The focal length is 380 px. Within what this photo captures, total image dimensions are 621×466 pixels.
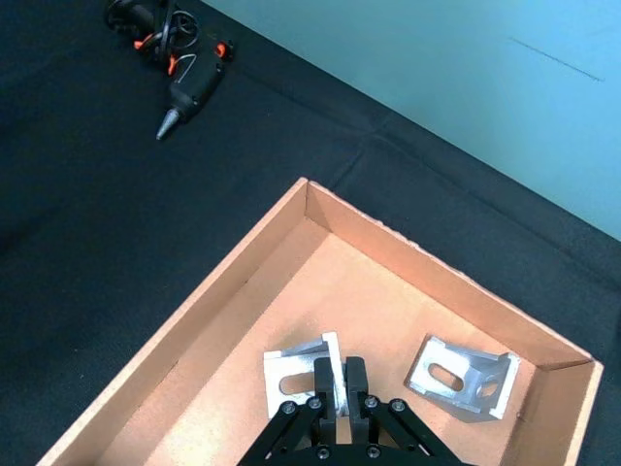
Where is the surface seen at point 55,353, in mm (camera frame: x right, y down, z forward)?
(-149, 71, 223)

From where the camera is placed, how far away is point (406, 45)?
0.587 meters

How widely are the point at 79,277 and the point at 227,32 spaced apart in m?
0.265

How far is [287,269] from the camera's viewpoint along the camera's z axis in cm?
25.7

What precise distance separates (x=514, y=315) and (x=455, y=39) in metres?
0.457

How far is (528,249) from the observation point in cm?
28.1

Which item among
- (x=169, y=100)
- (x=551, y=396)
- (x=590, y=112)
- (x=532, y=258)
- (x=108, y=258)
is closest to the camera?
(x=551, y=396)

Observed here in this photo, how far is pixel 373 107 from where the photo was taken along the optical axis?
1.102 ft

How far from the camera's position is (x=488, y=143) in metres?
0.617

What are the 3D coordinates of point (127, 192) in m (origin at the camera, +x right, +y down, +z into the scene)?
(-0.133, -0.030, 0.278)

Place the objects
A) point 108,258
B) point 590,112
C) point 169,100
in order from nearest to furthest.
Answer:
point 108,258 → point 169,100 → point 590,112

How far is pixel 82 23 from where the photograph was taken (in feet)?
1.183

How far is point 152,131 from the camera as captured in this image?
30.7 centimetres

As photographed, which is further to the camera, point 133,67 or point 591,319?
point 133,67

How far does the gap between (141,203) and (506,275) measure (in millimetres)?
267

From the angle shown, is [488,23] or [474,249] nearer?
[474,249]

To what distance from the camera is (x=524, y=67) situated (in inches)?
19.72

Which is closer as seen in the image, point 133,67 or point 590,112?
point 133,67

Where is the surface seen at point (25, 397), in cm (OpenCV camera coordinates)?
(-15.8, 9.1, 21.0)

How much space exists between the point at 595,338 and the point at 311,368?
206mm

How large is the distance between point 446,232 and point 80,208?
0.266 meters

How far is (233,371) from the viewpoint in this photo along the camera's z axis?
22.3cm

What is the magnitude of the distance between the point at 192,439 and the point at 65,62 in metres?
0.330
